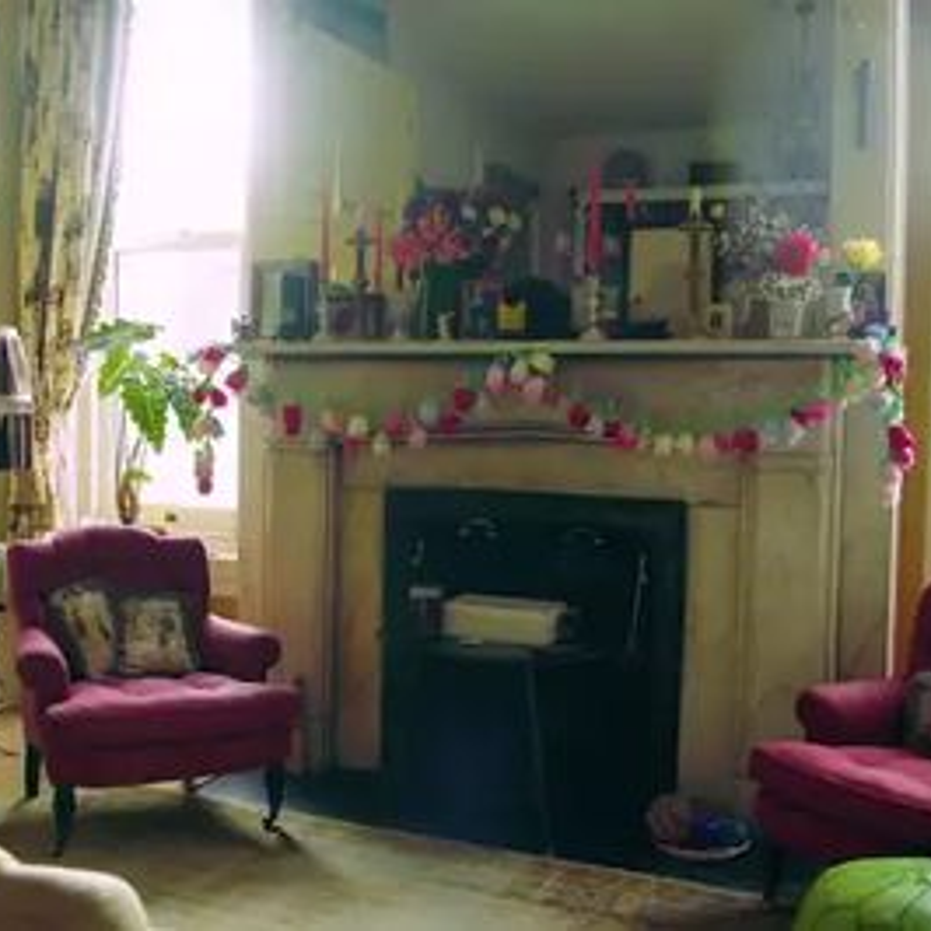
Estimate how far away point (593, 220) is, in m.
4.242
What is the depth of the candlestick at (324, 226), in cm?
481.8
